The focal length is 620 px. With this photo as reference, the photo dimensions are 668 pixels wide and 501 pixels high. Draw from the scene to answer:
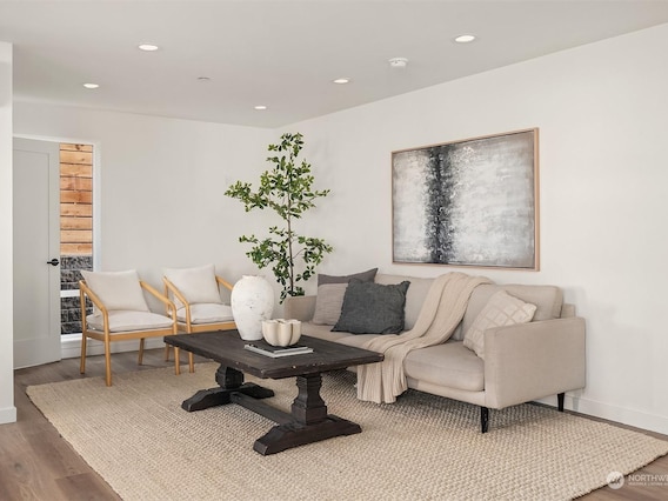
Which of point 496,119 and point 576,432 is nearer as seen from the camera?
point 576,432

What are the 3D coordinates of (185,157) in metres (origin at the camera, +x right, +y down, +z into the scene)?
(-1.59, -1.00, 6.63)

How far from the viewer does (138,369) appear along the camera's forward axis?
5.43 meters

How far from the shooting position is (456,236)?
491 centimetres

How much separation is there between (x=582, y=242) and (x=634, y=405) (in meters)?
1.05

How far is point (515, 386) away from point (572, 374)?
0.59 m

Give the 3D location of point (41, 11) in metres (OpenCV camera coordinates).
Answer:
(-1.59, -1.31, 3.36)

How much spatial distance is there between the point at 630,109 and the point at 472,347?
1.76 meters

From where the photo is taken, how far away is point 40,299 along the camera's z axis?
18.4ft

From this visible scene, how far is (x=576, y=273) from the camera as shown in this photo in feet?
13.6

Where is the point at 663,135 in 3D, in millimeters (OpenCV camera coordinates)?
(1936, -673, 3711)

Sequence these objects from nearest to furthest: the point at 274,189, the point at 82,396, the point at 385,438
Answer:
the point at 385,438, the point at 82,396, the point at 274,189

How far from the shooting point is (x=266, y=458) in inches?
127

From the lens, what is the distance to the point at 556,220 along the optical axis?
4.24 m

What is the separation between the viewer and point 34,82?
4.95m

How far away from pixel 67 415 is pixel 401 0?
10.6ft

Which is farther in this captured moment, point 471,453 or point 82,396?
point 82,396

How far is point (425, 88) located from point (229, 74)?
1.62m

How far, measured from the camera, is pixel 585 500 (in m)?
2.76

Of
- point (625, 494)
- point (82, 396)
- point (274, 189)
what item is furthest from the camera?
point (274, 189)

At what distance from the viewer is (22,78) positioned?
4804 mm

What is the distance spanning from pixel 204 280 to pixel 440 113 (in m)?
2.76

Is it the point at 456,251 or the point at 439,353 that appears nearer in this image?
the point at 439,353
